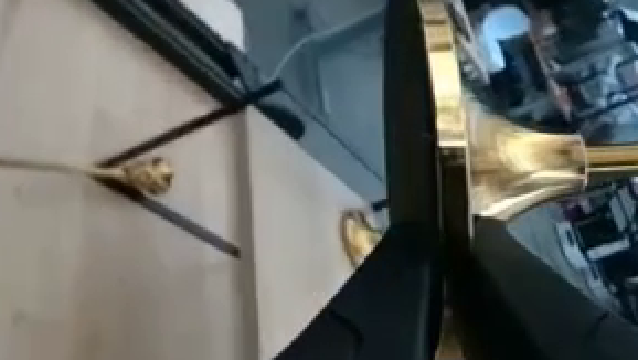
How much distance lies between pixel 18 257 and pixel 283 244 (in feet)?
0.576

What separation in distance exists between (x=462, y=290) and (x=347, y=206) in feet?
1.778

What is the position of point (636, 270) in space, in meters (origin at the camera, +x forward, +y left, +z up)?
(4.554, -2.071, -0.589)

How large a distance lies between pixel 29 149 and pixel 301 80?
2967 millimetres

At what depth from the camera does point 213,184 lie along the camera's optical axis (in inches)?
29.17

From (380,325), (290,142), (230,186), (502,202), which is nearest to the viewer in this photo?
(380,325)

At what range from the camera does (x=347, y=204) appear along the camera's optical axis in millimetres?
637

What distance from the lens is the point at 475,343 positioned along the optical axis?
3.46 inches

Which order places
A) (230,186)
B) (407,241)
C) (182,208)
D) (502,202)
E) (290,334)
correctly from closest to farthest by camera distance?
(407,241) → (502,202) → (290,334) → (182,208) → (230,186)

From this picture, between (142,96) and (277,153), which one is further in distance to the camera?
(142,96)

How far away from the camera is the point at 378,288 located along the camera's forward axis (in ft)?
0.264

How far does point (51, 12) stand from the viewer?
616 mm

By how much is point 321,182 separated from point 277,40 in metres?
2.873

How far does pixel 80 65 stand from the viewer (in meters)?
0.623

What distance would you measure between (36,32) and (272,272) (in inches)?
11.50

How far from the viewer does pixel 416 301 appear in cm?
7.8

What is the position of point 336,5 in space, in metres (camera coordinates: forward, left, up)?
(4.430, -0.116, 1.097)

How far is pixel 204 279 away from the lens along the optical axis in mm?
665

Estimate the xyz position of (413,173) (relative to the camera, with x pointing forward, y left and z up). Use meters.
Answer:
(0.112, -0.015, 0.001)

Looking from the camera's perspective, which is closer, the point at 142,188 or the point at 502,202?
the point at 502,202

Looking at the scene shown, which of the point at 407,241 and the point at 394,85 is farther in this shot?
the point at 394,85

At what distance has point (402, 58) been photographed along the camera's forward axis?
4.84 inches
